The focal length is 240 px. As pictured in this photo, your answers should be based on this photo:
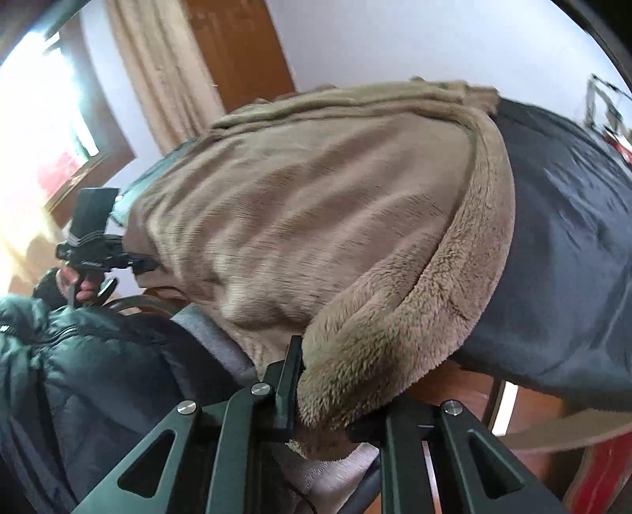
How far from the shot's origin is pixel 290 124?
0.27 meters

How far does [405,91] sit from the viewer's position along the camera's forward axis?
21.4cm

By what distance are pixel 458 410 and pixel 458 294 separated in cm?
4.1

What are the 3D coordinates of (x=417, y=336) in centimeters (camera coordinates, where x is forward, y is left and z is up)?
(7.3, -3.2, -2.0)

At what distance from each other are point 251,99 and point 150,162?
0.76 meters

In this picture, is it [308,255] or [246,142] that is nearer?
[308,255]

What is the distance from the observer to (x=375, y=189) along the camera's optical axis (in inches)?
5.35

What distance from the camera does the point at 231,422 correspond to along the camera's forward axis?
0.189 ft

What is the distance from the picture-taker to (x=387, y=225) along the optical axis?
0.375ft

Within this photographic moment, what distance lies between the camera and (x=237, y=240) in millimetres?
153

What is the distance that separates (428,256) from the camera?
3.64 inches

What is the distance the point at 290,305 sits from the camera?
0.407ft

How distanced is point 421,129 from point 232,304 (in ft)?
0.68

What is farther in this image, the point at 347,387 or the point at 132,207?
the point at 132,207

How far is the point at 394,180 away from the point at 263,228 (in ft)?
0.29

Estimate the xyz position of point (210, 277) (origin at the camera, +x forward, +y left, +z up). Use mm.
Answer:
(168, 81, -1)

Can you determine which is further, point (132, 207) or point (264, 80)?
point (264, 80)
